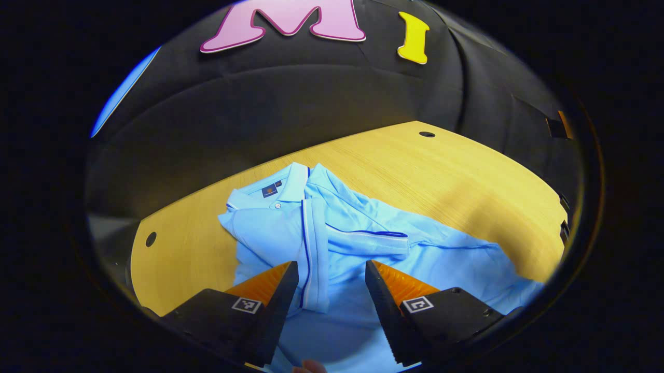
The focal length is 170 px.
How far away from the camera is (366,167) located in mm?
321

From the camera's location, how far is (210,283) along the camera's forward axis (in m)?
0.141

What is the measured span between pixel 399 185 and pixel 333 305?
8.86 inches

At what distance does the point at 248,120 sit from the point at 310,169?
0.178 m

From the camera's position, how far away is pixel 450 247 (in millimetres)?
142

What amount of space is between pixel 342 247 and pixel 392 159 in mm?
253

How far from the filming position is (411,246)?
0.511ft

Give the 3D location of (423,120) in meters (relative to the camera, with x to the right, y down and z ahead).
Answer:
(0.367, -0.310, 0.529)

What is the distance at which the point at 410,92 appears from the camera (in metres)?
0.409

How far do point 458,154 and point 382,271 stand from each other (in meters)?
0.397

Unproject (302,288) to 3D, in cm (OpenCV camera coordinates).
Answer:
(-2.7, 10.9, 13.2)

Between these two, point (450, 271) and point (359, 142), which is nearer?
point (450, 271)

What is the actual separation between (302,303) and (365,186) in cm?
21.5

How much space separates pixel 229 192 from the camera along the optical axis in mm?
317

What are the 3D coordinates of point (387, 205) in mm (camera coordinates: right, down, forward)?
(77, 25, 215)

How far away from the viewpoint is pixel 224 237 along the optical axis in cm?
21.2

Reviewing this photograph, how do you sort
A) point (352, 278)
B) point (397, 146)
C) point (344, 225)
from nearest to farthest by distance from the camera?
point (352, 278) → point (344, 225) → point (397, 146)

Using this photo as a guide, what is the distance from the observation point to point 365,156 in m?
0.357

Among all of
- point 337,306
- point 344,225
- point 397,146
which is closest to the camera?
point 337,306

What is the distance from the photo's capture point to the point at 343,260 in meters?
0.159

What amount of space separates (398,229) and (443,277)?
8.6 centimetres

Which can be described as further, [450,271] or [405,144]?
[405,144]

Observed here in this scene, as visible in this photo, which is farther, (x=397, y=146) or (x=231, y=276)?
(x=397, y=146)
